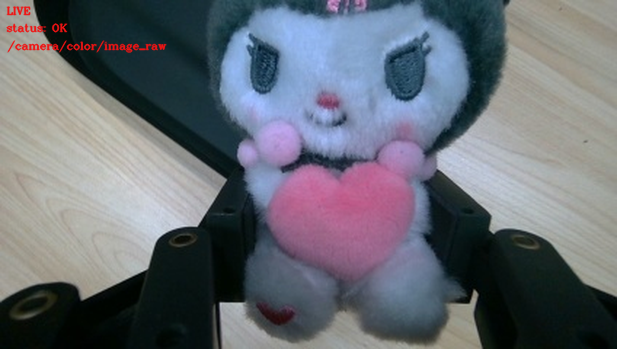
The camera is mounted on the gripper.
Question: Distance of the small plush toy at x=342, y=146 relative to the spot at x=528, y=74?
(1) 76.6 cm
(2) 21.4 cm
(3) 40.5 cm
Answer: (2)

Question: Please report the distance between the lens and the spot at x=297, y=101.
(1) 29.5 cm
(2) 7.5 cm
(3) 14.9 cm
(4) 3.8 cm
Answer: (2)

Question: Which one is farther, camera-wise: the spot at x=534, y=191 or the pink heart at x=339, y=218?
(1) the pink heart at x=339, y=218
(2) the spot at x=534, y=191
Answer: (2)

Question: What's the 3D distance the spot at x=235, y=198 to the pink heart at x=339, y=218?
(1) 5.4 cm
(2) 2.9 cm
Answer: (2)

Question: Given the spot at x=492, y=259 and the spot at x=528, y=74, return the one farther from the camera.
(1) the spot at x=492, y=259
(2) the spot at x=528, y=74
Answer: (2)

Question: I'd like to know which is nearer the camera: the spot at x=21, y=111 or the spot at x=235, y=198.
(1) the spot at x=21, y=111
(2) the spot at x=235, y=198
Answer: (2)

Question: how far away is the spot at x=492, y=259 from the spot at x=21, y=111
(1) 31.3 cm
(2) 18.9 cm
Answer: (1)

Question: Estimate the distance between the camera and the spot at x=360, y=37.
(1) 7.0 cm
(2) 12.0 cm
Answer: (1)

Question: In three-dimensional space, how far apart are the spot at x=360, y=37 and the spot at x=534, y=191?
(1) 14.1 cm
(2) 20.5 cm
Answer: (2)

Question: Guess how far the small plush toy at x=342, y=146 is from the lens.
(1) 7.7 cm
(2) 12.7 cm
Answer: (1)

